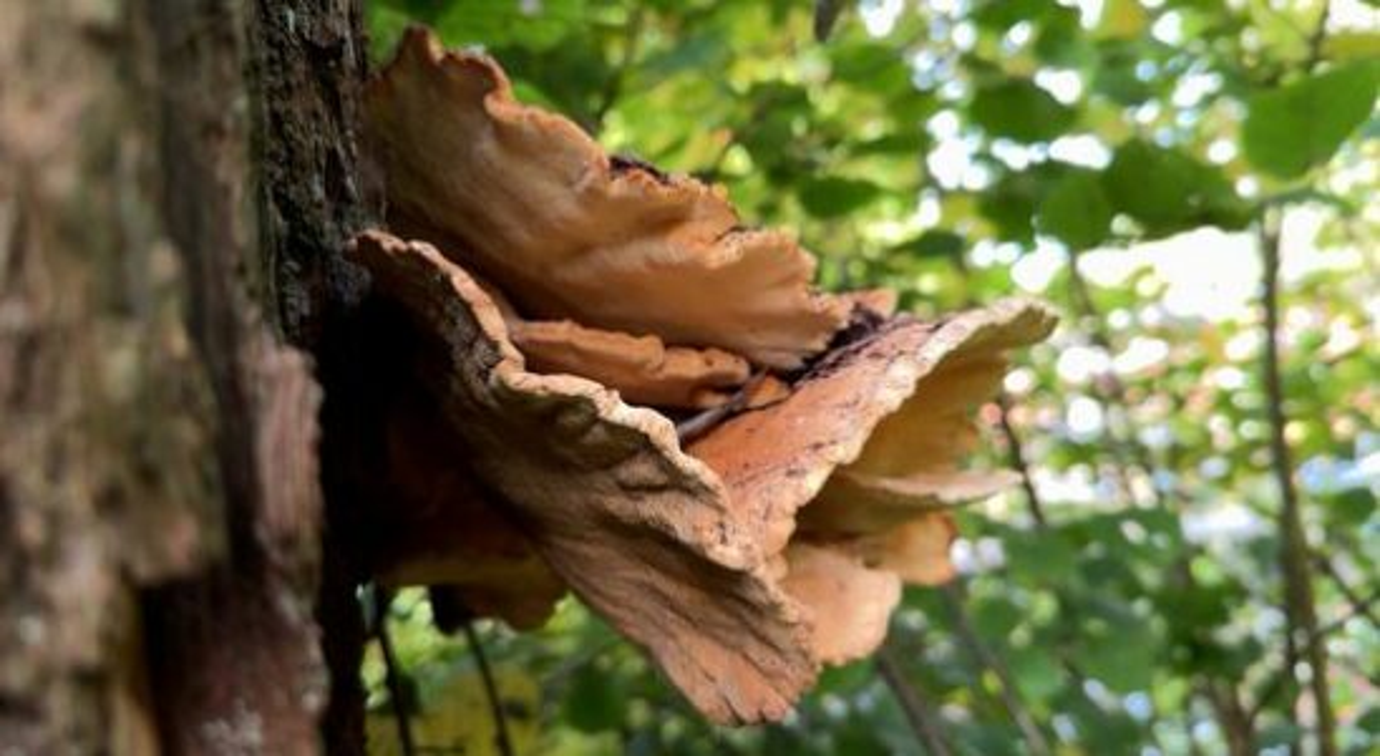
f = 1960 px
**Question:** in the picture how much farther away the bracket fungus seen at 653,399 is than the shelf mushroom seen at 706,495
(in metres)
**Answer:** ~0.109m

**Question:** For this photo, is pixel 842,535 or the green leaf seen at 1169,190 closer to the camera?
**Answer:** pixel 842,535

**Question:** Depth check: is pixel 691,646 in front of pixel 698,112 from the camera's point of view? Return a boolean.
**Answer:** true

**Question:** Depth reading at pixel 190,187? (in metres)
**Answer:** ~0.492m

